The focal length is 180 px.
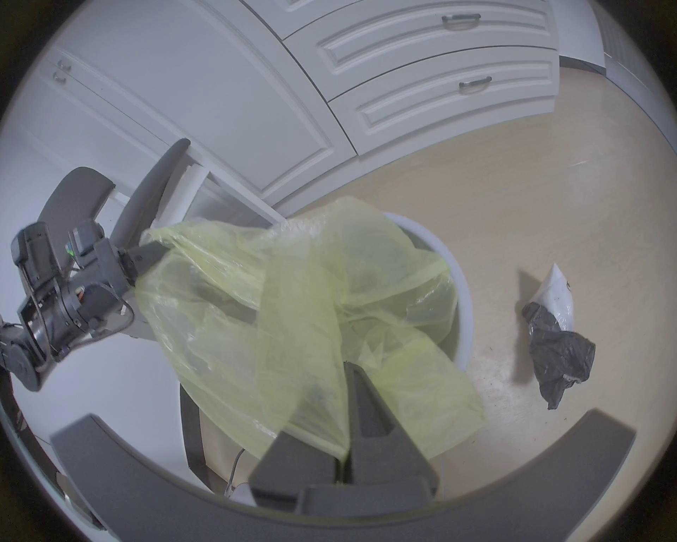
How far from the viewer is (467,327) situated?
0.106 metres

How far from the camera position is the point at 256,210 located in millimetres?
434

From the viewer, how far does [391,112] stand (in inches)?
14.83

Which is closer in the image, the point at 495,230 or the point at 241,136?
the point at 495,230

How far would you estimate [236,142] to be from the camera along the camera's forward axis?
394 mm

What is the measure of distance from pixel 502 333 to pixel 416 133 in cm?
55.3

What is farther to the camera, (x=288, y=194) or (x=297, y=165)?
(x=288, y=194)

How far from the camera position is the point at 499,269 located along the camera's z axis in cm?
28.8

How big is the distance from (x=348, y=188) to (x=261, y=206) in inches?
11.78

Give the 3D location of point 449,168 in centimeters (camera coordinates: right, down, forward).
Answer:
(30.7, -28.4, 41.6)

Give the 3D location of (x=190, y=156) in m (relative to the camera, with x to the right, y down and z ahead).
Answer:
(-0.295, -0.229, 0.261)

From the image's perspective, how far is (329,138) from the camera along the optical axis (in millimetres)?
435

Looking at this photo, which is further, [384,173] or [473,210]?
[384,173]

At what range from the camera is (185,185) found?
0.862 feet

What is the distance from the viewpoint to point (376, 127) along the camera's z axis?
1.356 feet

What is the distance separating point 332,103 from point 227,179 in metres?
0.310

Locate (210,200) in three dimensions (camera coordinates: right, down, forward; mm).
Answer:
(-451, -252, 539)

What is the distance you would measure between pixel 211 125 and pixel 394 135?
19.68 inches

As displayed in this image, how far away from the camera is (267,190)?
56.4 cm

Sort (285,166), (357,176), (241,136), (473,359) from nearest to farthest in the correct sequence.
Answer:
(473,359), (241,136), (285,166), (357,176)

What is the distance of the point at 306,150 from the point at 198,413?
1.184 metres

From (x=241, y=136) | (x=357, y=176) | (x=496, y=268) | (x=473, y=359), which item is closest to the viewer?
(x=473, y=359)

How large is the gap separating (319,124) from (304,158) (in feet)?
0.373
